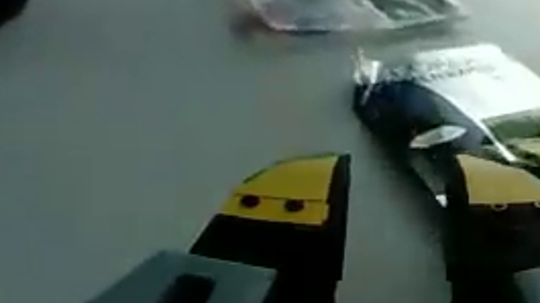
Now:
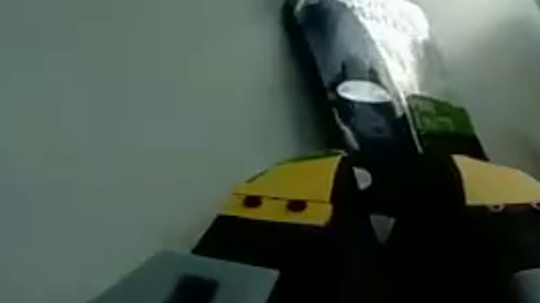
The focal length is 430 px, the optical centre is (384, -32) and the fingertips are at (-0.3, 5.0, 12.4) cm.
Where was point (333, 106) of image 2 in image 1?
[418, 160]
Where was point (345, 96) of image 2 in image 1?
[419, 147]
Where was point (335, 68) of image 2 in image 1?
[407, 131]
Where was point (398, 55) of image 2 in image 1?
[469, 93]
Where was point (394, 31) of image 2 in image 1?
[461, 76]
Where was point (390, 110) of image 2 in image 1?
[468, 139]
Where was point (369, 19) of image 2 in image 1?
[431, 80]
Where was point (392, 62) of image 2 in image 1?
[462, 101]
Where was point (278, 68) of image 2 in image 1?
[366, 153]
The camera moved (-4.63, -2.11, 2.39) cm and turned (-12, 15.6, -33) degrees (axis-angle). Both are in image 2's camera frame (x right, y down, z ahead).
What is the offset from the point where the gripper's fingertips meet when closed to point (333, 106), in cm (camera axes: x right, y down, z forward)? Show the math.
In image 1: (418, 160)
Lens distortion: significant, but it mostly cancels in the depth
Corrected for the turn = (418, 160) rotated by (12, -15.6, 33) degrees = (223, 25)
Parallax in x = 223 - 333 = -110 px
Pixels from centre = 223 - 384 = -161 px
Depth = (focal length × move right - pixels from centre × move ahead) / parallax = (430 × (-4.63) - (-161) × 2.39) / (-110) = (-1990.9 - (-384.79)) / (-110) = -1606.11 / (-110) = 14.6 cm
Right of the camera ≈ -1.8 cm
Down from the camera ≈ 4.9 cm
Offset = (right, down, depth) - fingertips = (-1.8, 4.9, 14.6) - (-0.3, 5.0, 12.4) = (-1.5, -0.1, 2.2) cm
Would closing now pinch that exact spot? no
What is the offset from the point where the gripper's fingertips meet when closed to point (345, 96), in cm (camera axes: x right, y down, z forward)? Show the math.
In image 1: (419, 147)
Lens distortion: significant, but it mostly cancels in the depth
Corrected for the turn = (419, 147) rotated by (12, -15.6, 33) degrees = (231, 16)
Parallax in x = 231 - 345 = -114 px
Pixels from centre = 231 - 384 = -153 px
Depth = (focal length × move right - pixels from centre × move ahead) / parallax = (430 × (-4.63) - (-153) × 2.39) / (-114) = (-1990.9 - (-365.67)) / (-114) = -1625.23 / (-114) = 14.3 cm
Right of the camera ≈ -1.3 cm
Down from the camera ≈ 4.4 cm
Offset = (right, down, depth) - fingertips = (-1.3, 4.4, 14.3) - (-0.3, 5.0, 12.4) = (-1.0, -0.6, 1.9) cm
Would closing now pinch that exact spot? no
